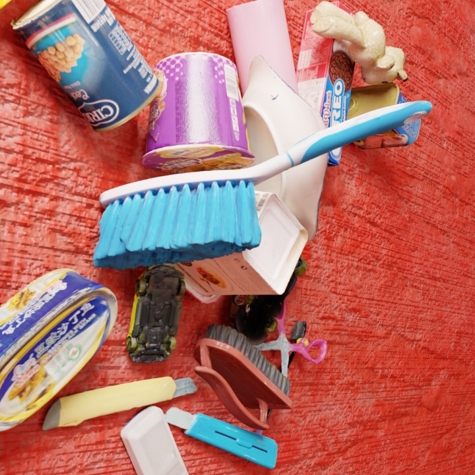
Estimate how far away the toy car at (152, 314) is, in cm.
60.0
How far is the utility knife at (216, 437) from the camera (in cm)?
69.3
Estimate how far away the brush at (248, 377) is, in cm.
68.2
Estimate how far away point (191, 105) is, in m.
0.550
